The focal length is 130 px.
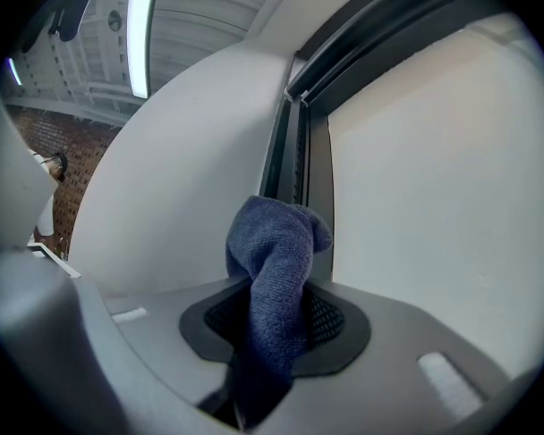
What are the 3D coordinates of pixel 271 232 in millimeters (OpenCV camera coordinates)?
(0, 11, 97)

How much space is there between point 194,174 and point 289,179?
149 millimetres

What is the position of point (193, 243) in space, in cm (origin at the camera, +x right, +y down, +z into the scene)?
(-11.2, 3.8, 17.8)

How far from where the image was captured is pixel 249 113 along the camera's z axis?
0.877ft

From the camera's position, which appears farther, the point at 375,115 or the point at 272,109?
the point at 272,109

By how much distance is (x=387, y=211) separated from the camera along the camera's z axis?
0.124 meters

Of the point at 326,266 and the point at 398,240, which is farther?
the point at 326,266

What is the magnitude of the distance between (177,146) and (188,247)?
16.7 cm

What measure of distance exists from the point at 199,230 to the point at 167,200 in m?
0.065

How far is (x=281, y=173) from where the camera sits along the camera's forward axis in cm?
19.4

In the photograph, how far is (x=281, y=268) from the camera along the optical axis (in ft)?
0.266

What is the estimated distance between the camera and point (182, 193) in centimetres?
18.1

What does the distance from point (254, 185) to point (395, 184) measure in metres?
0.212

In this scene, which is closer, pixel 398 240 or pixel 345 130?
pixel 398 240

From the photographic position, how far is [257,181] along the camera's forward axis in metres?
0.243

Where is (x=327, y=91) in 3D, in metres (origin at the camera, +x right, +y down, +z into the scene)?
(0.109, -0.250, 0.194)

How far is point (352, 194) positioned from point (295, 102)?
9.03 inches

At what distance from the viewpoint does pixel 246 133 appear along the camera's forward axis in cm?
25.4

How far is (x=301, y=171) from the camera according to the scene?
0.585 feet

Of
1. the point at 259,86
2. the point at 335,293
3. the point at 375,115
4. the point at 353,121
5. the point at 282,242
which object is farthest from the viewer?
the point at 259,86

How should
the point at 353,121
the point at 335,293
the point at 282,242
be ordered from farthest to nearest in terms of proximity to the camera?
the point at 353,121
the point at 282,242
the point at 335,293

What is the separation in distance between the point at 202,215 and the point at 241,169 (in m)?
0.106

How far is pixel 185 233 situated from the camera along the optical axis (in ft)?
0.575
